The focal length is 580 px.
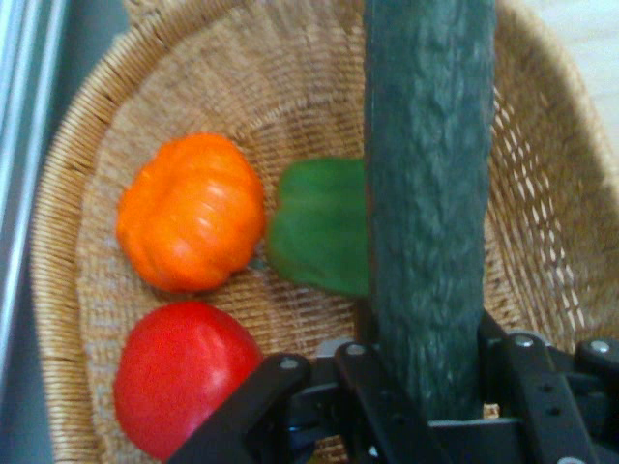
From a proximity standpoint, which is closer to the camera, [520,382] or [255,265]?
[520,382]

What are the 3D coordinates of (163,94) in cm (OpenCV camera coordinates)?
(-7.8, -7.3, 31.4)

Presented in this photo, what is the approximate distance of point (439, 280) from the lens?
14.1 centimetres

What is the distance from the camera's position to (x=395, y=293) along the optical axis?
0.476ft

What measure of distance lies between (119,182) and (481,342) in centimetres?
22.7

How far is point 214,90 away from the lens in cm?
31.8

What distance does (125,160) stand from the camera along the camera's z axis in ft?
1.03

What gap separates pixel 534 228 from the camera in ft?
0.87

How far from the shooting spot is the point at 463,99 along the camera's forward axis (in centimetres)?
13.3

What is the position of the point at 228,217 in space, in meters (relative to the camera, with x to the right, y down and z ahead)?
(-0.037, -0.006, 0.267)

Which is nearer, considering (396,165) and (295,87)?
(396,165)

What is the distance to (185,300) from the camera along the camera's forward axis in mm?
311

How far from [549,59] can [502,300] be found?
11.2 centimetres

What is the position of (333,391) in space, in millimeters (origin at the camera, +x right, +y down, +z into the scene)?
(5, 37, 134)

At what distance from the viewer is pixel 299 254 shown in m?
0.26

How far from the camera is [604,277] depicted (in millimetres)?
235

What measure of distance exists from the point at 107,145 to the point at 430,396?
0.750 ft

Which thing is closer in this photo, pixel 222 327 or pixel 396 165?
pixel 396 165

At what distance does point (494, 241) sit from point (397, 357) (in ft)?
0.51

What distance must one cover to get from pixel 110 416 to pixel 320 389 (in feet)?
0.64
